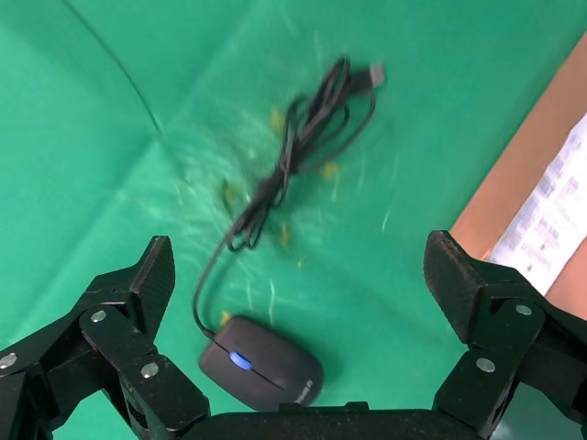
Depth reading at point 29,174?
About 8.5 inches from the camera.
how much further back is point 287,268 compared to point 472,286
Approximately 7.4 inches.
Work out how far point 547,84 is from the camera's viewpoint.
It's 14.2 inches away.
